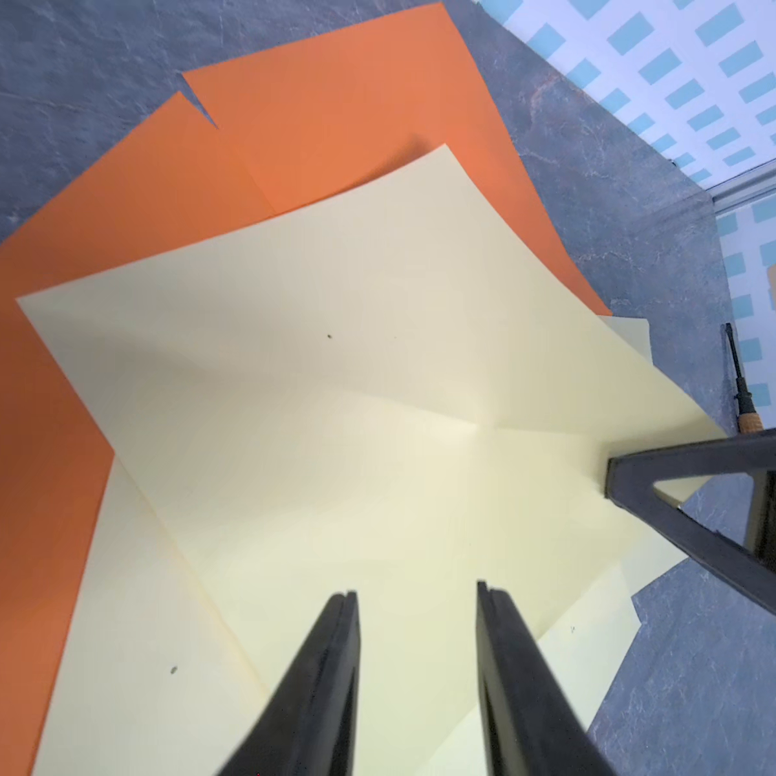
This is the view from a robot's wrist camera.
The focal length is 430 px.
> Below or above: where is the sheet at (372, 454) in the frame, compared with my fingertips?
above
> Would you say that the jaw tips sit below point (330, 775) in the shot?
no
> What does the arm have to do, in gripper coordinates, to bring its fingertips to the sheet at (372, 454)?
left by 1.7 centimetres / down by 2.6 centimetres / forward by 9.3 centimetres
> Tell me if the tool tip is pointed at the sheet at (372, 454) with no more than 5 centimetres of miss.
yes
